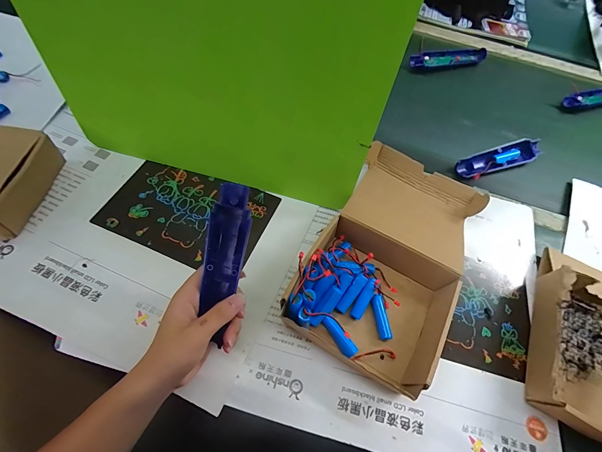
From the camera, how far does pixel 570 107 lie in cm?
58.3

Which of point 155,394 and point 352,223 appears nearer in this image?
point 155,394

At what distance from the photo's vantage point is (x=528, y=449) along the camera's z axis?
0.318m

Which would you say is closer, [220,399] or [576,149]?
[220,399]

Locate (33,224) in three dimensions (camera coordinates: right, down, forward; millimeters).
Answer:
(-334, -2, 378)

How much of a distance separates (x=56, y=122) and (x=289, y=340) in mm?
470

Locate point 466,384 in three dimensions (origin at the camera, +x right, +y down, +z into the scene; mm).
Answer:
(189, 180, 344)

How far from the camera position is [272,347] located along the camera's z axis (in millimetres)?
343

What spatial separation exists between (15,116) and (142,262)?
304 mm

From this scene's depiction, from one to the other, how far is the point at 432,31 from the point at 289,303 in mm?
696

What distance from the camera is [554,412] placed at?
1.090ft

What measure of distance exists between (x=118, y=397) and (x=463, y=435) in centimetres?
34.6

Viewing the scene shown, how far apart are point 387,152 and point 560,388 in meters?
0.364

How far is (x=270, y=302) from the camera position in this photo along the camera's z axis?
1.202 feet

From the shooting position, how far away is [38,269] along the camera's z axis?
349mm

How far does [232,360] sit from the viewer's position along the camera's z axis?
0.329 metres

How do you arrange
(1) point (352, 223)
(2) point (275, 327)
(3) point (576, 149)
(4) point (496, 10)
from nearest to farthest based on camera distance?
(2) point (275, 327)
(1) point (352, 223)
(3) point (576, 149)
(4) point (496, 10)

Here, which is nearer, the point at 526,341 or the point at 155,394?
the point at 155,394

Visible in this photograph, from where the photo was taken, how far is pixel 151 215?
0.404 meters

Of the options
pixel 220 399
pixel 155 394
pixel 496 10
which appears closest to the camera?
pixel 155 394

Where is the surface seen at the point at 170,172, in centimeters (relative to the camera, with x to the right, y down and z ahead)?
(-18.8, -7.8, 43.7)

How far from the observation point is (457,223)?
440 mm

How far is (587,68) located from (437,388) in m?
0.760
